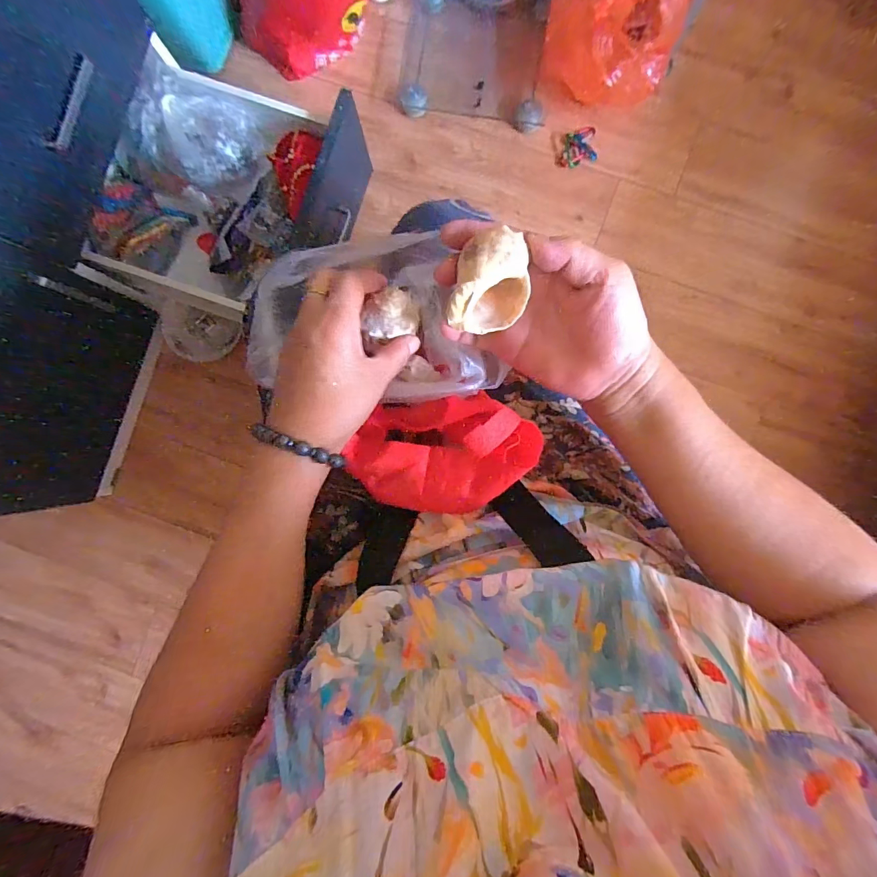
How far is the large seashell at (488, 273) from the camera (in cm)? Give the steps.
Edges: (489, 227), (489, 334)
True span ~ 6.5 cm
Span in pixels = 334 - 227 = 107 px
Focal length ~ 410 px
Distance from the camera = focal length * true span / span in pixels = 410 * 6.5 / 107 = 24.9 cm
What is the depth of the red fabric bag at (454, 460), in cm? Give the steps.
Edges: (344, 468), (543, 443)
True span ~ 14.6 cm
Span in pixels = sqrt((543 - 344)**2 + (468 - 443)**2) = 201 px
Distance from the camera = focal length * true span / span in pixels = 410 * 14.6 / 201 = 29.8 cm
